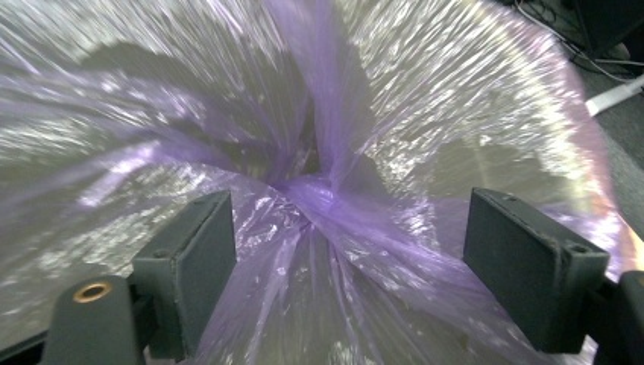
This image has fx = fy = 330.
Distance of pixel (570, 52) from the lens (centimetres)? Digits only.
150.5
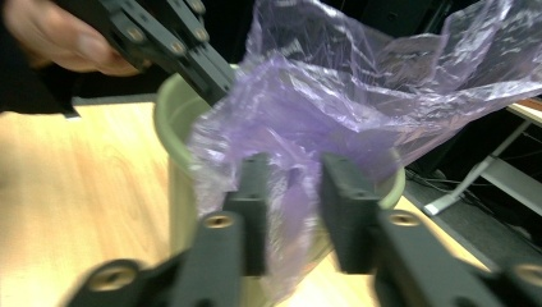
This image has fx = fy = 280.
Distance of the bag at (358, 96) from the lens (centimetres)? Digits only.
13.4
